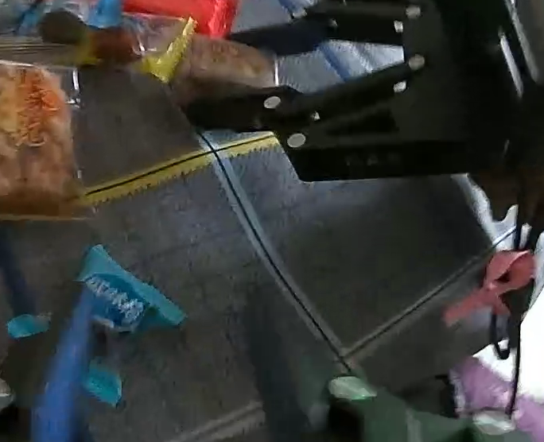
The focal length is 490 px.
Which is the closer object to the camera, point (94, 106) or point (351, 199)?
point (94, 106)

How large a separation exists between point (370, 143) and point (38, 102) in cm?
13.5

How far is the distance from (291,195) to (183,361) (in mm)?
94

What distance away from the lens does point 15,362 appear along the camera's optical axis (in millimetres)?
81

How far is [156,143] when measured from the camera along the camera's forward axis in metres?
0.218

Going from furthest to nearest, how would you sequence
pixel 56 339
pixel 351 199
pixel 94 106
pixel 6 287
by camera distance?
pixel 351 199 > pixel 94 106 > pixel 6 287 > pixel 56 339

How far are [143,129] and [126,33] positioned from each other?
4.8 cm

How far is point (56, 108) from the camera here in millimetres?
188

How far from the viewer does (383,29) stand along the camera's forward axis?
21.9 cm

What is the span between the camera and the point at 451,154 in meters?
0.164

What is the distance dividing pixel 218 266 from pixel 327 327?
5.3 centimetres

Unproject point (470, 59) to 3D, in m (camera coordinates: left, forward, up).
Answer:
(-0.071, 0.154, 0.053)

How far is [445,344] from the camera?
0.732ft

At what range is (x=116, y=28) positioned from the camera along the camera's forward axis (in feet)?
0.698

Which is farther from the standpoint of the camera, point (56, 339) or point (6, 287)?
point (6, 287)

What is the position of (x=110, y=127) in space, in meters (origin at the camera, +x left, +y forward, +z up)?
(0.073, 0.213, 0.043)

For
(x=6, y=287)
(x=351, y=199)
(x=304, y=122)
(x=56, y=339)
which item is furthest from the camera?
(x=351, y=199)

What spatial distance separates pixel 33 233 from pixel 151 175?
2.29 inches

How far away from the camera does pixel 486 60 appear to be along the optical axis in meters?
0.150

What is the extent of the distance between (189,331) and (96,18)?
0.500 feet

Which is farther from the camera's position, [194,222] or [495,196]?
[495,196]

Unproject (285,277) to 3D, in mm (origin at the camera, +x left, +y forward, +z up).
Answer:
(-6, 209, -24)

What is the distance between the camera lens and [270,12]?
29.2cm
